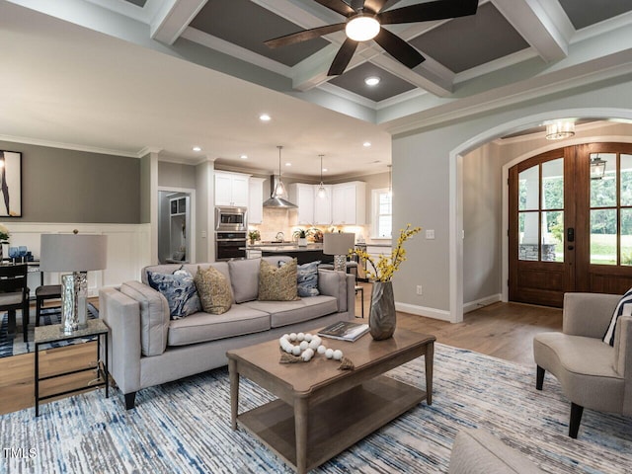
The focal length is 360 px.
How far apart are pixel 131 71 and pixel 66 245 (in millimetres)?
1796

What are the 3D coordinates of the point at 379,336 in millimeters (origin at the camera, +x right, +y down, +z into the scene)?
(402, 627, 2266)

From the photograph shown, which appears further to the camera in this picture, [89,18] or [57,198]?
[57,198]

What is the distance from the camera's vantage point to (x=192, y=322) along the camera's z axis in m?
2.65

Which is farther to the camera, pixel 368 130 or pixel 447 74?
pixel 368 130

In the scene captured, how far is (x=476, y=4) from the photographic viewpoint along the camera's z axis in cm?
199

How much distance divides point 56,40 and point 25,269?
2332 millimetres

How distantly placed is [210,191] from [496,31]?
5319 millimetres

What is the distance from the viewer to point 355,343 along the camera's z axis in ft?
7.30

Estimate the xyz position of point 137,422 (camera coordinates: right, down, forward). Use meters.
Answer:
(-1.07, 1.11, 2.15)

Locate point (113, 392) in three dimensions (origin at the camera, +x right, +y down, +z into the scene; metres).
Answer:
(-1.44, 1.11, 2.55)

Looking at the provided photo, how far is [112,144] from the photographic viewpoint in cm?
597

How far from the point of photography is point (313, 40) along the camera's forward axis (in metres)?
3.21

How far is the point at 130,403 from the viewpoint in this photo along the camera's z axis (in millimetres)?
2305

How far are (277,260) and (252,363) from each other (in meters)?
1.96

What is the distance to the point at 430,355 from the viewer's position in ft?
7.64

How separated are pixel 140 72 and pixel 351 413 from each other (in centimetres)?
336

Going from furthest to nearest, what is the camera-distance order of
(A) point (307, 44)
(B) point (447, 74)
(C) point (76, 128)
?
(C) point (76, 128) → (B) point (447, 74) → (A) point (307, 44)

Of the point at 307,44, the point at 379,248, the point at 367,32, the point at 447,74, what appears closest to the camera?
the point at 367,32

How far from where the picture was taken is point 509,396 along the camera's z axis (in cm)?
249

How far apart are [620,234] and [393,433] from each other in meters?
4.48

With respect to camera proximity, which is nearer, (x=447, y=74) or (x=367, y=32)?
(x=367, y=32)

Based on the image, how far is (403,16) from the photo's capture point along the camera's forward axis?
217 cm
